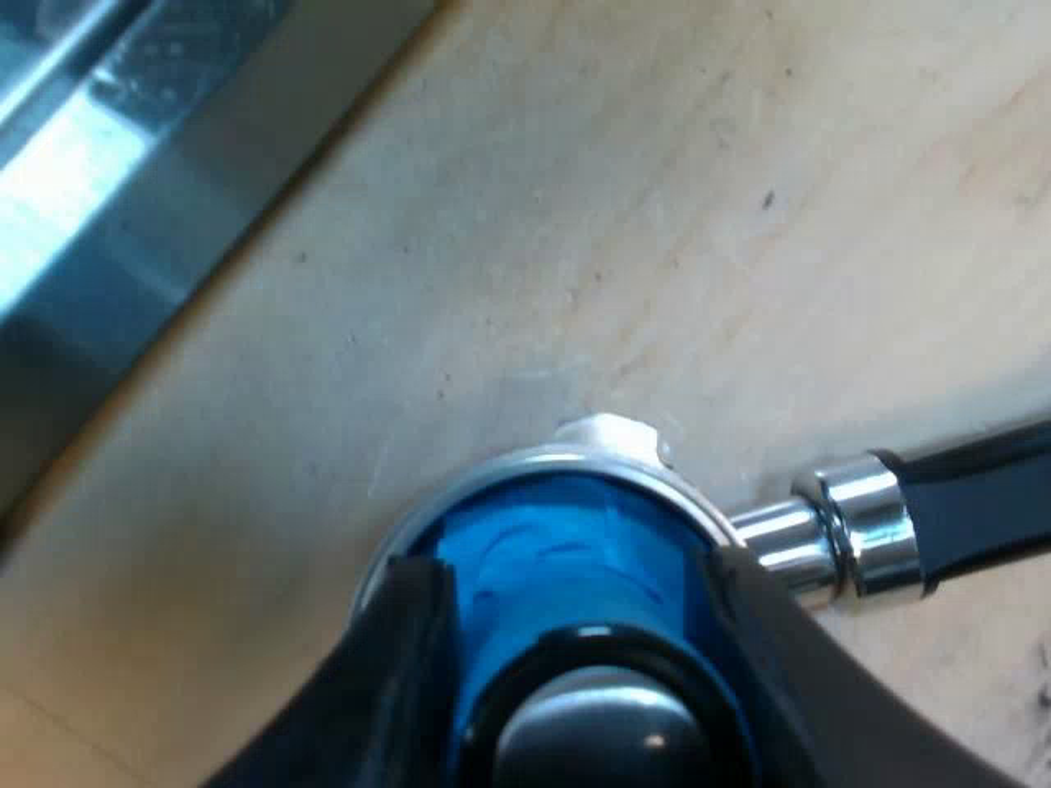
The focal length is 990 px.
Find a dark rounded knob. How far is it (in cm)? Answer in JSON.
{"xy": [592, 729], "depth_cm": 8.3}
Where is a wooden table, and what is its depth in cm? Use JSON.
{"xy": [657, 248], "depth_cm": 17.7}
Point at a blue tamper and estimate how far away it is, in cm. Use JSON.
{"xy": [526, 558], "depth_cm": 12.9}
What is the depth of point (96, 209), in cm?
13.4
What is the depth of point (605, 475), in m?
0.14
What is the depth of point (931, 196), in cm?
18.4
